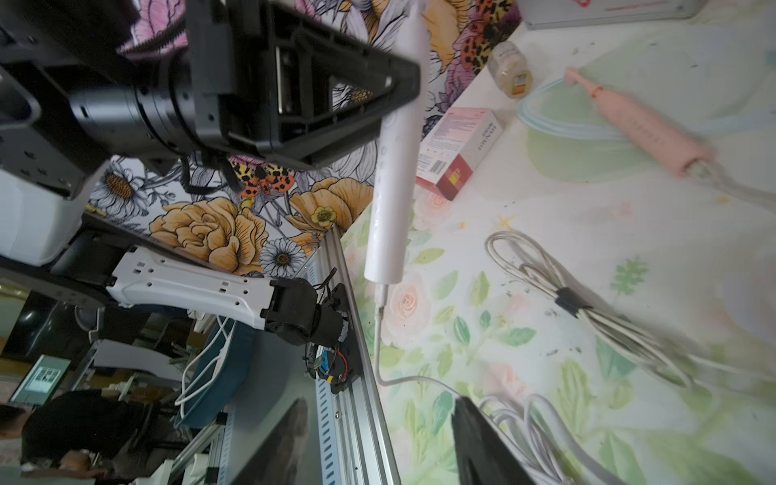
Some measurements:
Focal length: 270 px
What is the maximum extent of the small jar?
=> Approximately 96mm.
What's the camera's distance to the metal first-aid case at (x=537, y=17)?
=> Approximately 445mm.
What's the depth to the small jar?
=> Approximately 410mm.
